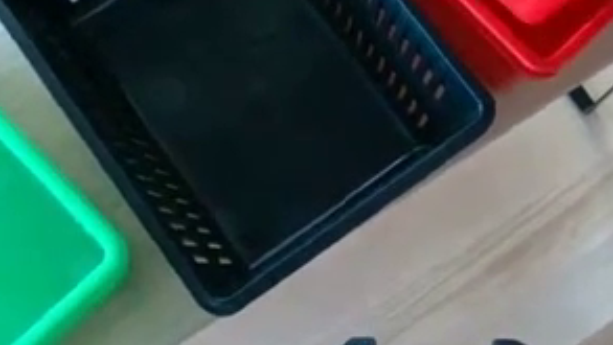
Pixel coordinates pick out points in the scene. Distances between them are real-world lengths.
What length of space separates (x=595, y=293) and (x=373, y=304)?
14.0cm

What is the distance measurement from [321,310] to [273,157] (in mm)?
159

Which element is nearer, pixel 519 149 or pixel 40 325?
pixel 40 325

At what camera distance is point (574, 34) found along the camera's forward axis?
227mm

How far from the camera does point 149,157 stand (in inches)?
10.57

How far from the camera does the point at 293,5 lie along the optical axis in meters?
0.298

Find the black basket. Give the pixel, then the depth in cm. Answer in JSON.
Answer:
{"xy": [235, 105], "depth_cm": 28.8}

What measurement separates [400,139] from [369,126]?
1.4 centimetres

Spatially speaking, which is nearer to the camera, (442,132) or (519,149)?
(442,132)

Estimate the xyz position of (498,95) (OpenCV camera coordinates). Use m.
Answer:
(0.081, -0.032, 0.281)

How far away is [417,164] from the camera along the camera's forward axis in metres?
0.226

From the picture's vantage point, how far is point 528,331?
39.9 centimetres

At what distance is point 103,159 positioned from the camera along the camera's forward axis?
22.8 centimetres

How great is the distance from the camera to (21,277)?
10.66 inches

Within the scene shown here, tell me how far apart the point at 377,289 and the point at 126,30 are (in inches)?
8.21

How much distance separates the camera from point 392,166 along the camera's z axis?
0.900 ft

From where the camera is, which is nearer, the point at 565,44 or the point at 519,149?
the point at 565,44

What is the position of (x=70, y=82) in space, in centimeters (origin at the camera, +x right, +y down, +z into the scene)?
(-7.9, -3.0, 24.5)
